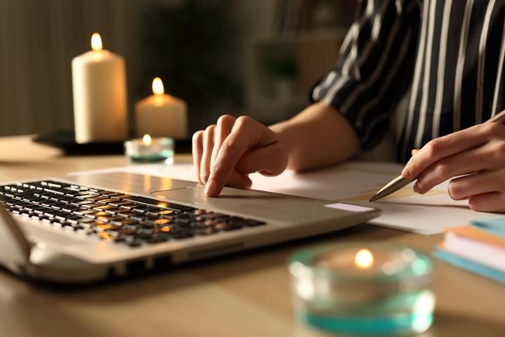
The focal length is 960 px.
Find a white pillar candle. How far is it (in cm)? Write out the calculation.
Location: (100, 94)
Endpoints: (95, 33), (101, 140)
Apparent span = √((101 - 95)² + (140 - 33)²) = 107 px
Physical span ≈ 14.3 cm
Distance = focal length × physical span / apparent span = 960 × 14.3 / 107 = 128.3 cm
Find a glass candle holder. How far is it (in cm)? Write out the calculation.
Location: (150, 149)
Endpoints: (125, 148), (174, 151)
Apparent span = √((174 - 125)² + (151 - 148)²) = 49 px
Physical span ≈ 5.9 cm
Distance = focal length × physical span / apparent span = 960 × 5.9 / 49 = 115.6 cm
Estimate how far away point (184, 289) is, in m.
0.640
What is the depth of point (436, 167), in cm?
81.0
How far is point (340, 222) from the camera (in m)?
0.727
